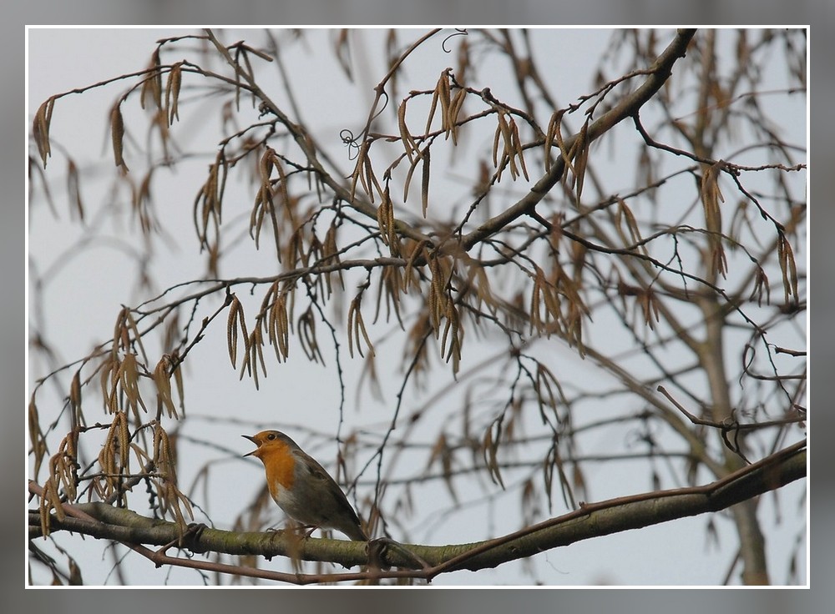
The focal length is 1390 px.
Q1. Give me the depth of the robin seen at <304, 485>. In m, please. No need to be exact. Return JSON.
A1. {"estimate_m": 1.3}

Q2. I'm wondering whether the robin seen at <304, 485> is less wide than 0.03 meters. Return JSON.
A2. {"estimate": false}

